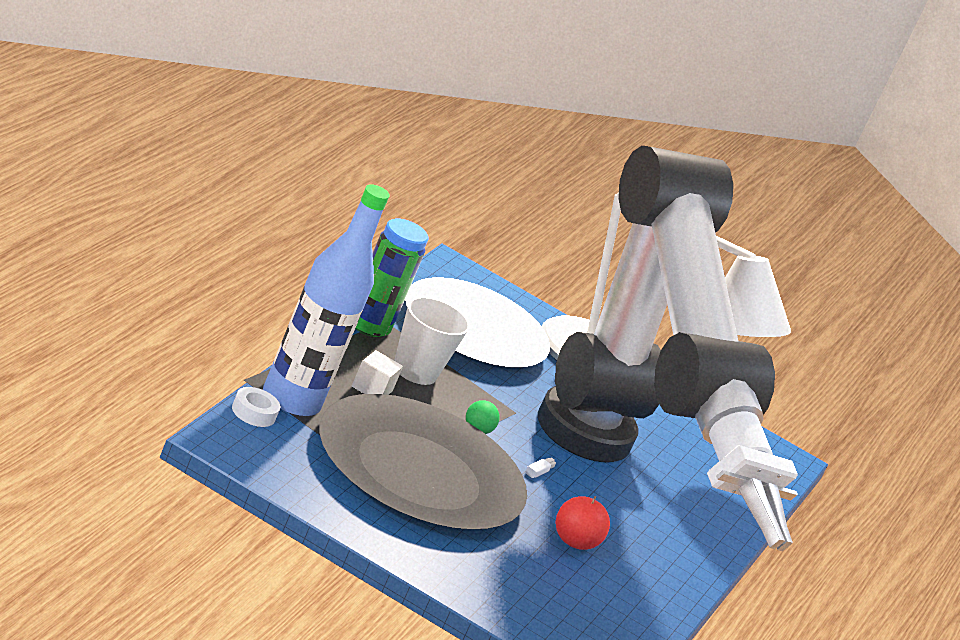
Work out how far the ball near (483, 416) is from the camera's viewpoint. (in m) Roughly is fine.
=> approx. 3.6 meters
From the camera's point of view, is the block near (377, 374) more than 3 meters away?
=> yes
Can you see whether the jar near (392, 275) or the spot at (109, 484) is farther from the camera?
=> the spot at (109, 484)
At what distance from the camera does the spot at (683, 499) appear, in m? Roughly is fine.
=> approx. 3.7 meters
